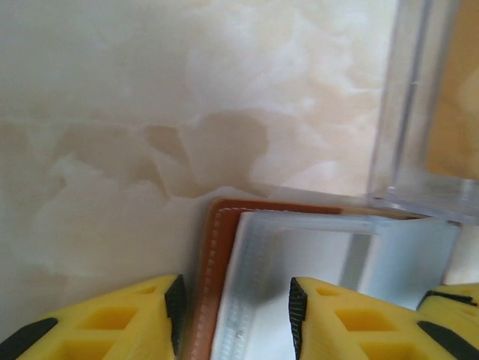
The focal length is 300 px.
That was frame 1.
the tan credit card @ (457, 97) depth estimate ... 0.12 metres
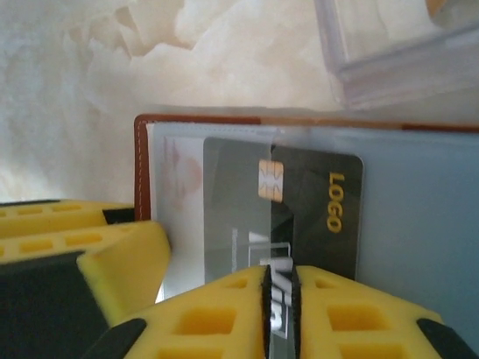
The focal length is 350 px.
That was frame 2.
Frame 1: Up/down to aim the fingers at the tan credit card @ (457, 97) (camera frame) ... up
